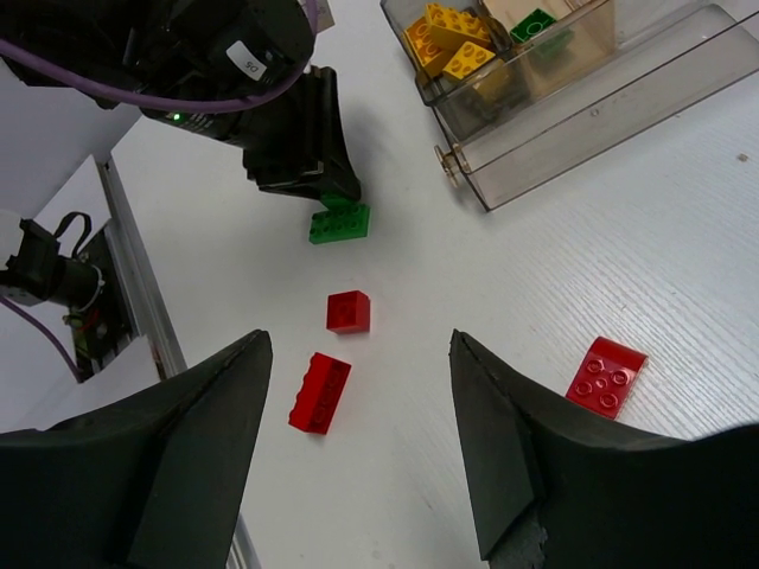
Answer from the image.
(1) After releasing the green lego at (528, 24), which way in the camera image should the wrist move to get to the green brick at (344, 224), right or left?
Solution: left
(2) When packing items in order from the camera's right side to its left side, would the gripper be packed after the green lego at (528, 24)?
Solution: yes
